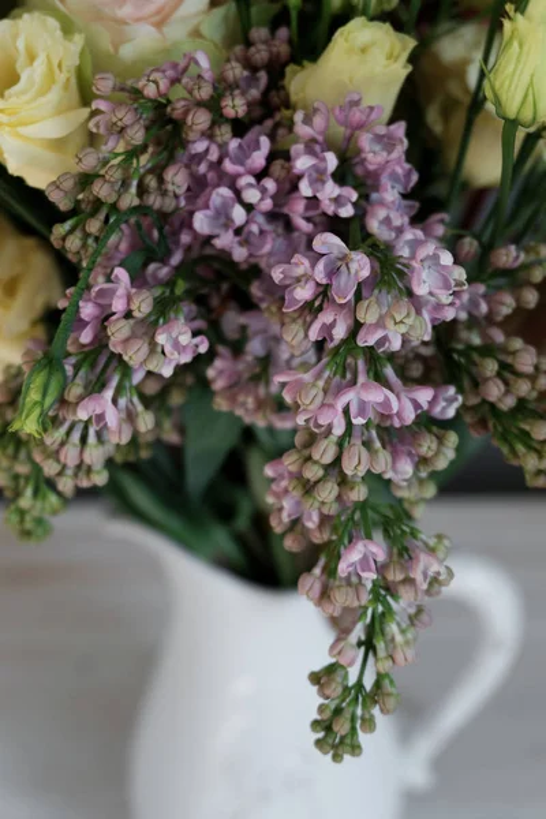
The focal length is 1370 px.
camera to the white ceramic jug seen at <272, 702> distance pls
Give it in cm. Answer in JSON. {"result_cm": 58.2}
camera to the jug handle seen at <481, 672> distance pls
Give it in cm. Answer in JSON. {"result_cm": 60.5}
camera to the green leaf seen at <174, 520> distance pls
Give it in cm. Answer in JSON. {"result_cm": 55.9}
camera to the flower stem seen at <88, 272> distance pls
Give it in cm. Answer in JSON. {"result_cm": 41.3}
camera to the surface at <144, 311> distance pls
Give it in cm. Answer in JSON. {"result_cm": 41.8}
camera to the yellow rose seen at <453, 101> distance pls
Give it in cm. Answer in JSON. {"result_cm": 47.4}
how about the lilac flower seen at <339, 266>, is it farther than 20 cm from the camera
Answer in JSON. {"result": true}
